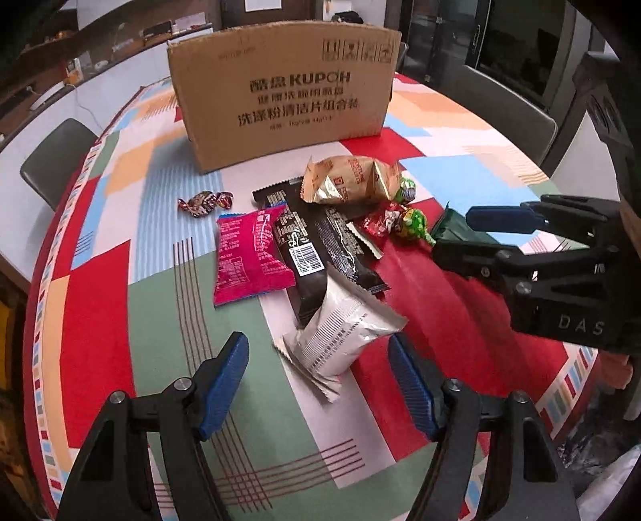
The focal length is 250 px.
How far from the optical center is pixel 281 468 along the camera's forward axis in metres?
0.108

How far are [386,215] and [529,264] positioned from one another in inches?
4.73

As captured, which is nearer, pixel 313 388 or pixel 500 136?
pixel 313 388

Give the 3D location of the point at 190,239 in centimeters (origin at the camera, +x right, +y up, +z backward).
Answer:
(-11.0, 2.9, -19.1)

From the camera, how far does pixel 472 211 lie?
14.3 centimetres

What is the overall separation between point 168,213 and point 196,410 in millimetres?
208

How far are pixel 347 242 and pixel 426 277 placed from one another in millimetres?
67

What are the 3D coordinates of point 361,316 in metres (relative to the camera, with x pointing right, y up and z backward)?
(0.021, -0.021, -0.116)

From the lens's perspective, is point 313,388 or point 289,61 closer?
point 313,388

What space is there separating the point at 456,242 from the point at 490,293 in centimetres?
9.3

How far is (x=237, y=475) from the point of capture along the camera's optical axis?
0.103m

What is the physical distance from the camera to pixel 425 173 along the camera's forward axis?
246mm

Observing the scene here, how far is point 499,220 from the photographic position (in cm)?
13.0

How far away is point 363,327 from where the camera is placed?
113 millimetres

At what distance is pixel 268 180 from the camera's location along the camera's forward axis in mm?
229

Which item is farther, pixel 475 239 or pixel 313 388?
pixel 475 239

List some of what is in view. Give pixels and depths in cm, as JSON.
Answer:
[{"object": "black packet", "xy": [316, 248], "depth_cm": 16.9}, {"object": "red candy", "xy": [377, 222], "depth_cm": 18.0}, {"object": "white packet", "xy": [344, 332], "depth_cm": 11.6}, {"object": "twisted-wrapper candy", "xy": [206, 202], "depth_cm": 19.2}, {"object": "patterned tablecloth", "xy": [120, 280], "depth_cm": 16.7}, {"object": "pink packet", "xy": [250, 257], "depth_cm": 14.8}]

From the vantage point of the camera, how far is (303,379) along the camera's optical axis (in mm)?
138
